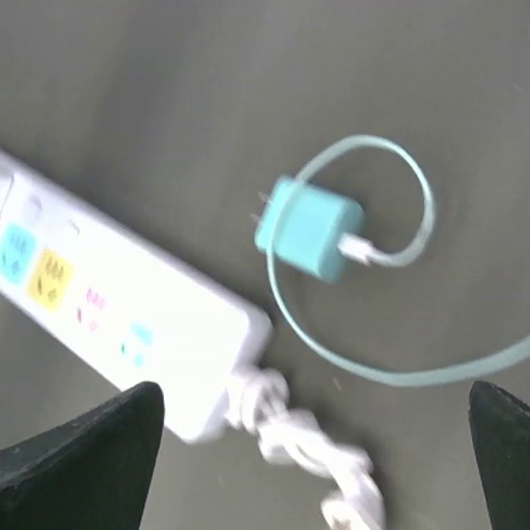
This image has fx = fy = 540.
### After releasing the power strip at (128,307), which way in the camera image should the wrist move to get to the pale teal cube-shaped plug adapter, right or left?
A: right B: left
A

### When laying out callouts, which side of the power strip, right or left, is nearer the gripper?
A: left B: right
B

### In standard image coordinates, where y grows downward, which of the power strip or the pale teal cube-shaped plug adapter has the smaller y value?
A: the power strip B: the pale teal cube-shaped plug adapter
B

